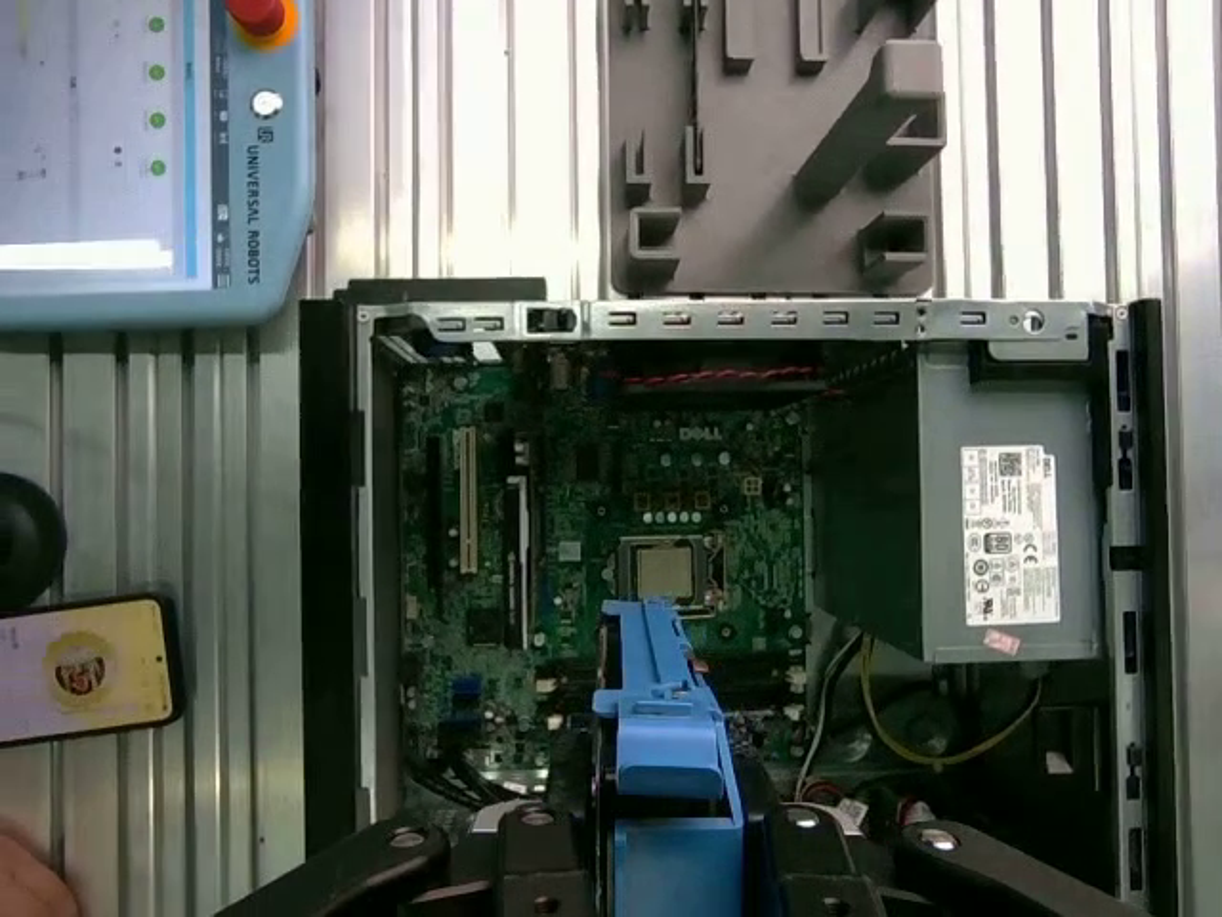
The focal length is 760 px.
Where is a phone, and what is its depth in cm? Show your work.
Location: (86, 667)
Edge pixels: (78, 605), (94, 731)
Span in pixels = sqrt((94 - 78)^2 + (731 - 605)^2) = 127 px
Physical span: about 7.6 cm
Distance from the camera = focal length * physical span / span in pixels = 760 * 7.6 / 127 = 45.5 cm
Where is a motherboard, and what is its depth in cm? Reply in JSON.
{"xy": [558, 495], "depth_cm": 45.7}
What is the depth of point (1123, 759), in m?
0.318
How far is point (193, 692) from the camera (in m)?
0.460
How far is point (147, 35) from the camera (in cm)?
43.2
